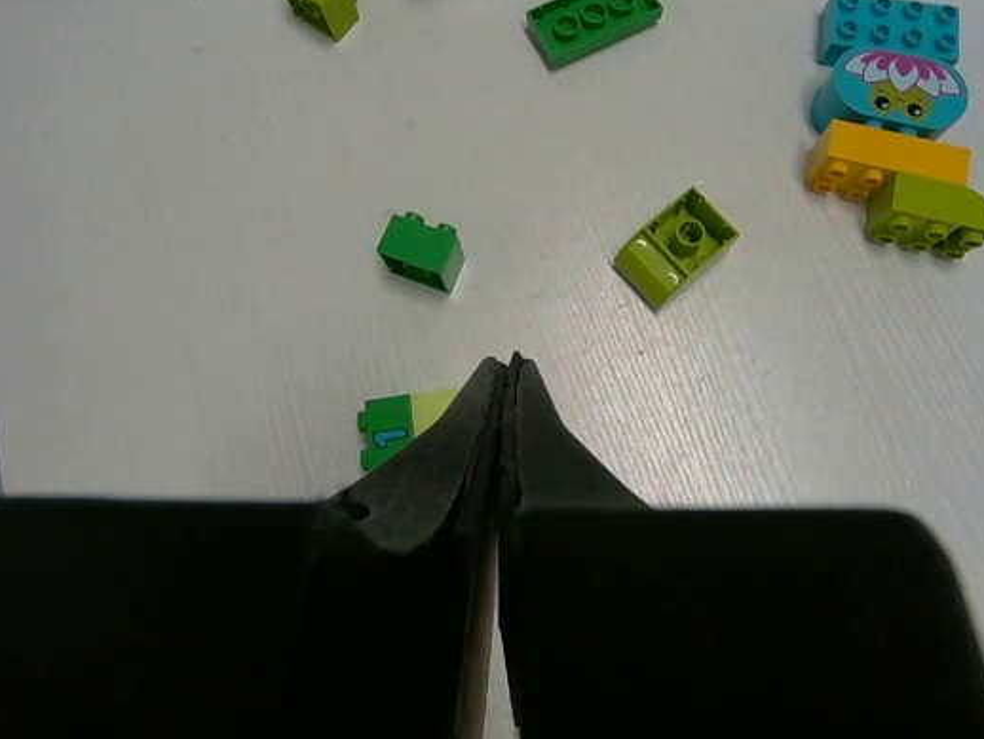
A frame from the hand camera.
To get the green-and-lime lego @ (684, 240) over to the small dark green lego @ (422, 253), would it have to go right or left in the image? -> left
Is the width of the green-and-lime lego @ (684, 240) greater than 0.6 inches? Reply YES or NO. -> YES
